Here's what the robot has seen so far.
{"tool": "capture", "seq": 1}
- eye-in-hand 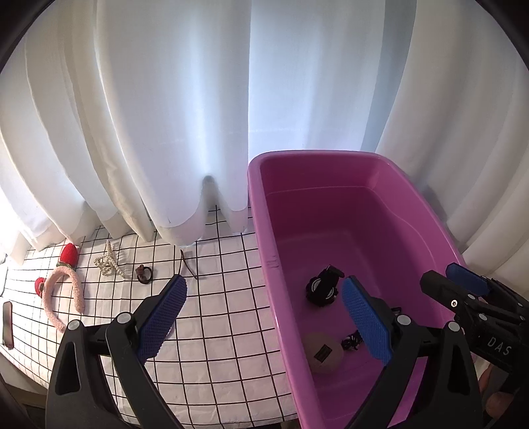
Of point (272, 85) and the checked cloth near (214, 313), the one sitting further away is the checked cloth near (214, 313).
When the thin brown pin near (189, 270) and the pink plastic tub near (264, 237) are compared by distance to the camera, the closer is the pink plastic tub.
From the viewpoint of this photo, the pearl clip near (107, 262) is 0.33 m away.
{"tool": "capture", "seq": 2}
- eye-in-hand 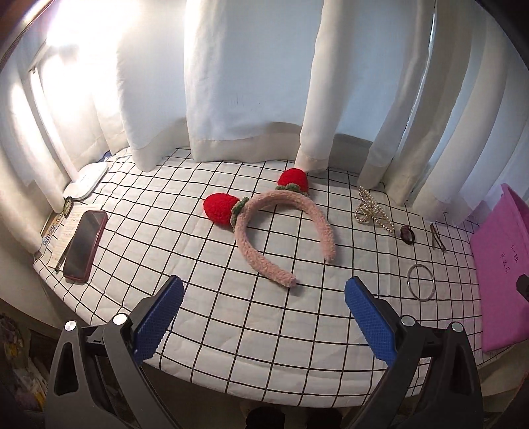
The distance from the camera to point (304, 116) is 0.30 m.
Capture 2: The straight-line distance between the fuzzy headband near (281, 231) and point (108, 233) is 0.33 m.
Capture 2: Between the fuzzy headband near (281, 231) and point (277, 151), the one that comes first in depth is the fuzzy headband near (281, 231).
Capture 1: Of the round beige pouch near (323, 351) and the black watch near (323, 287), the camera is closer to the round beige pouch.
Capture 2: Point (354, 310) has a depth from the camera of 0.10 m.
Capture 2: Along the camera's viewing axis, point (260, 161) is 0.43 m out.
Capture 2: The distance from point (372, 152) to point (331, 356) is 0.35 m.
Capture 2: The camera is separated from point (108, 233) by 0.31 m.
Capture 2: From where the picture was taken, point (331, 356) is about 0.21 m away.
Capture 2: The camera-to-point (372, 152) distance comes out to 0.33 m.
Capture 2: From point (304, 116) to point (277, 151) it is 0.14 m.
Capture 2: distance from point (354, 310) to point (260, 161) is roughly 0.39 m
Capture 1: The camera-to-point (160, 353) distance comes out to 0.25 m.
